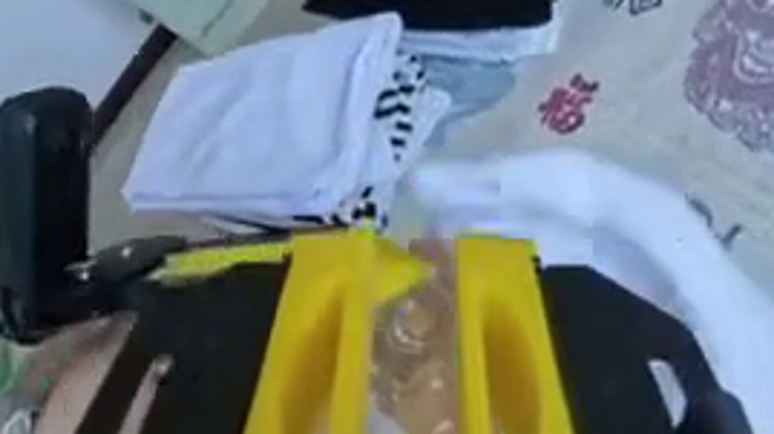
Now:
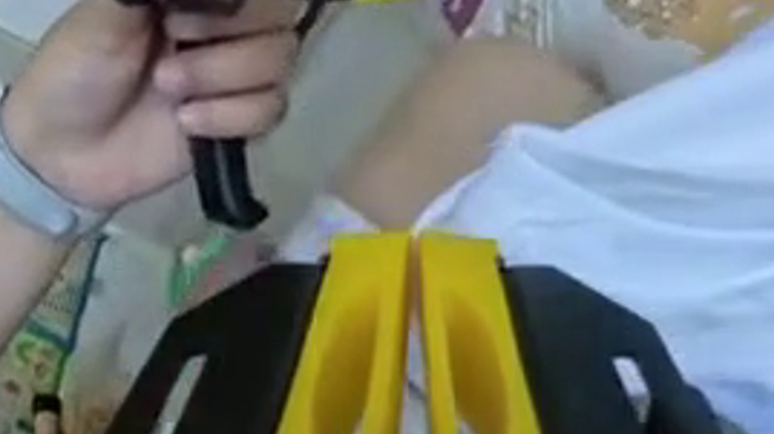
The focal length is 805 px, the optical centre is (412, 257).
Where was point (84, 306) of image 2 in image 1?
out of view
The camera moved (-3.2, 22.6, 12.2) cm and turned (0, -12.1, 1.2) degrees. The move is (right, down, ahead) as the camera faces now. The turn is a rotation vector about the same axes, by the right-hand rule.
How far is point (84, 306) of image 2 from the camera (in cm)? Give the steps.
Same point in image 1: out of view, so can't triangulate
Depth by eye ≈ 167.7 cm
